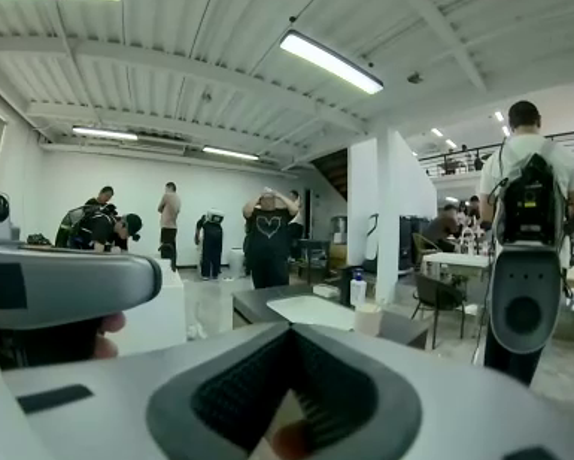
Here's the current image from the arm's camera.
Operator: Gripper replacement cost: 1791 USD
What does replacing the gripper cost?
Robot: Replacing the gripper costs 1791 USD.
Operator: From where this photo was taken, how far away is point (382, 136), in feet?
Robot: 8.6 feet
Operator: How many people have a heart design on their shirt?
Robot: One person has a heart design on their shirt.
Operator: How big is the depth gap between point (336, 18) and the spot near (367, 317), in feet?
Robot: 2.1 feet
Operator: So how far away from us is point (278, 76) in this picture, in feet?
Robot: 6.7 feet
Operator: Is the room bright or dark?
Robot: Bright
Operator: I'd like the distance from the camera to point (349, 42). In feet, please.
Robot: 4.8 feet
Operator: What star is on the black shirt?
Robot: It's a heart, not a star
